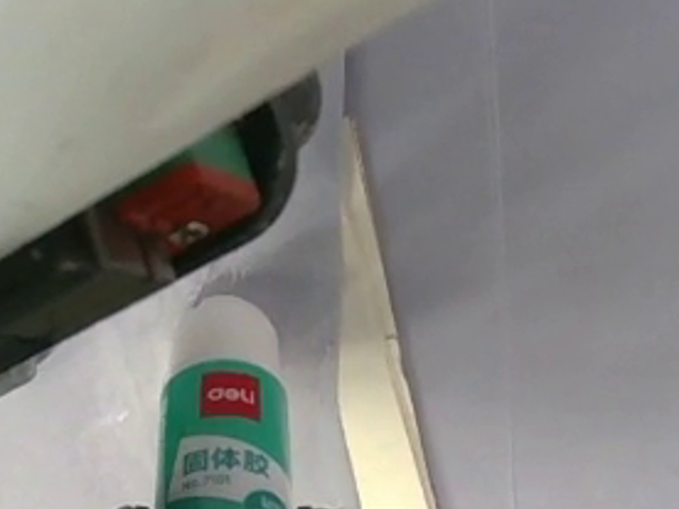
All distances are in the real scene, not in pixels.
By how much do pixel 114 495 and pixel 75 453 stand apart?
10 millimetres

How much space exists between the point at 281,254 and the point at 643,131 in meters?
0.058

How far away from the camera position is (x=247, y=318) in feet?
0.545

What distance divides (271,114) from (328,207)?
107mm

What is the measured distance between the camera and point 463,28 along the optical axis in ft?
0.540

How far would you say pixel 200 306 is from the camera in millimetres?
169

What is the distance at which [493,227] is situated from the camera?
0.562 ft

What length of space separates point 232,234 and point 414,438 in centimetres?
12.2

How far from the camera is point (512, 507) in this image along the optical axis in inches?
7.20

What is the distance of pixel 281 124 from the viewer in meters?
0.065

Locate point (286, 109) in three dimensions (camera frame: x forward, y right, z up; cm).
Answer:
(6.7, -0.3, 0.9)

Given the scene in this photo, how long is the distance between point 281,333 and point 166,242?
4.59 inches

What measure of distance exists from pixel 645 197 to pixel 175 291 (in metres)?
0.075

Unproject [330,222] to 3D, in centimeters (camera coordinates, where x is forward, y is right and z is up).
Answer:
(17.2, -0.2, 0.5)

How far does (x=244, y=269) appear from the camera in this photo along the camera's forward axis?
174 mm

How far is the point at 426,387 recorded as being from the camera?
178mm

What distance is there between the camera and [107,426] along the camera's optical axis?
0.183 m

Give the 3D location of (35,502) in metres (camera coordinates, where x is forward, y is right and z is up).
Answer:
(0.187, -0.056, -0.045)
